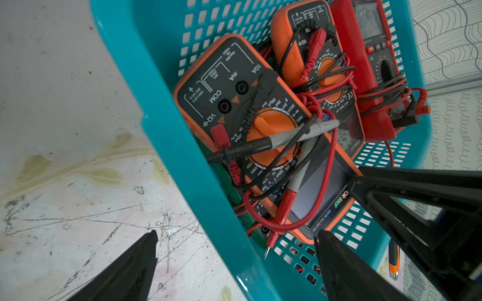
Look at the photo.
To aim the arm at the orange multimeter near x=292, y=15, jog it 2.0 in to the right and 4.7 in up.
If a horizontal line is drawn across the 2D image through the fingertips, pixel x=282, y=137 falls above it.
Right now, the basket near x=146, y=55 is 3.8 in from the gripper tips.
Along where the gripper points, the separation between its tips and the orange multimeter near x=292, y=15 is 5.0 in.
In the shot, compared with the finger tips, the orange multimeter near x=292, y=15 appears higher.
